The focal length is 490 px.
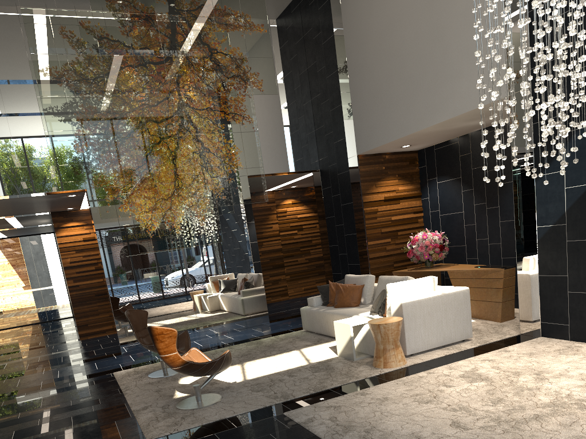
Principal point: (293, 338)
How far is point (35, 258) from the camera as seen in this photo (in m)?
15.8

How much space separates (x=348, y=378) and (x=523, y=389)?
1.75 metres

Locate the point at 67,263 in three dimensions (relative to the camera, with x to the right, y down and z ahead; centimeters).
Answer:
(-487, -162, 1068)

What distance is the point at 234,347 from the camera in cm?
782

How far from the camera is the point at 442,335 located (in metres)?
5.96

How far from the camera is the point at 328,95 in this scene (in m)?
8.92

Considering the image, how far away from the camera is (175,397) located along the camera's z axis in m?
5.53

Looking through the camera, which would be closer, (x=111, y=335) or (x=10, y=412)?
(x=10, y=412)

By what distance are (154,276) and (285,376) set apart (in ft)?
13.3

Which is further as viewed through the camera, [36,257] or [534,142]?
[36,257]

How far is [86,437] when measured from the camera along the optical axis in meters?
4.67

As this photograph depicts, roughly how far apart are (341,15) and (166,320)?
232 inches

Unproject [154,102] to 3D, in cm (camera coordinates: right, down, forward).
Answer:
(-209, -356, 744)

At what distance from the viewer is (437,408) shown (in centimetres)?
413

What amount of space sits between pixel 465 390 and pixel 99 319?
892cm

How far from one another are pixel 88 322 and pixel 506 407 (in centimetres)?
946

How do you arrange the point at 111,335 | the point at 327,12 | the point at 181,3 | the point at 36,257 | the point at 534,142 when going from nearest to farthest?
the point at 534,142 < the point at 181,3 < the point at 327,12 < the point at 111,335 < the point at 36,257

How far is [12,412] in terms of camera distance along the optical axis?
5.88 meters

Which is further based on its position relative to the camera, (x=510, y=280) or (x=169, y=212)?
(x=169, y=212)

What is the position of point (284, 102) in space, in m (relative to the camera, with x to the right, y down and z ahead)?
(-0.16, -4.43, 9.25)

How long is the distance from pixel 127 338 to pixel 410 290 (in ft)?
16.6

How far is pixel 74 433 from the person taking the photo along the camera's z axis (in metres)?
4.83

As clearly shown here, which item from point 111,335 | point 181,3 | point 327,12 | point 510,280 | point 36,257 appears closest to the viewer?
point 510,280
